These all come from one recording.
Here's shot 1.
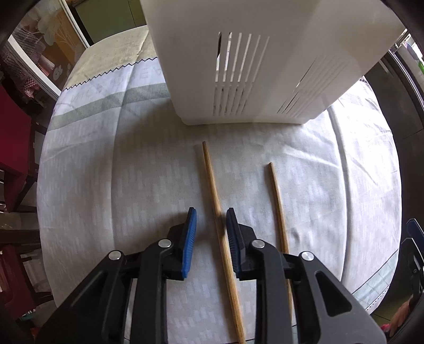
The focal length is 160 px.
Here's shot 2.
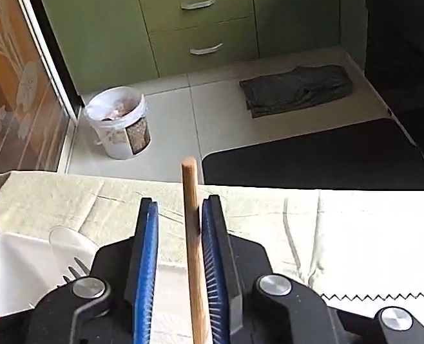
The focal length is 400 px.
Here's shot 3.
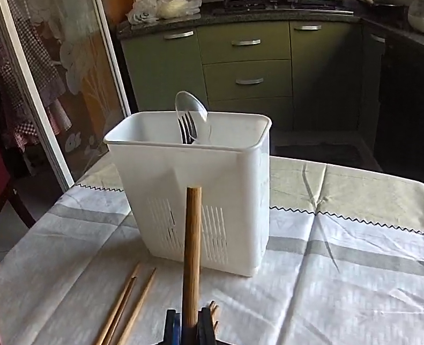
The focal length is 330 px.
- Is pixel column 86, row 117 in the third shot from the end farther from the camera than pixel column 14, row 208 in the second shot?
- no
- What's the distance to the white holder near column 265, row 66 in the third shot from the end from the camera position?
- roughly 7.0 centimetres
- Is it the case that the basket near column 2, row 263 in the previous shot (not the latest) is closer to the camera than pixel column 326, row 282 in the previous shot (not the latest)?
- yes
